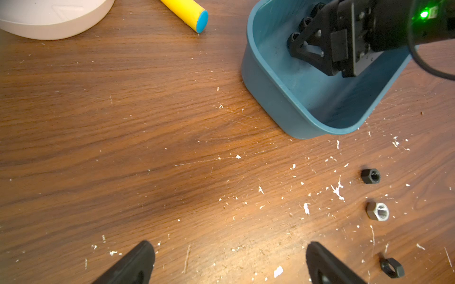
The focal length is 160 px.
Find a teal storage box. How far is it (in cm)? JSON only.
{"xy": [315, 104], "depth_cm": 24.5}
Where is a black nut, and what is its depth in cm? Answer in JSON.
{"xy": [370, 175], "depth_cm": 23.4}
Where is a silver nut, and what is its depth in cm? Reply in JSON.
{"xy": [378, 213], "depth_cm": 23.6}
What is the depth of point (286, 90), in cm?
15.9
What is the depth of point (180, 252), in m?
0.177
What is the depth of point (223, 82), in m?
0.220
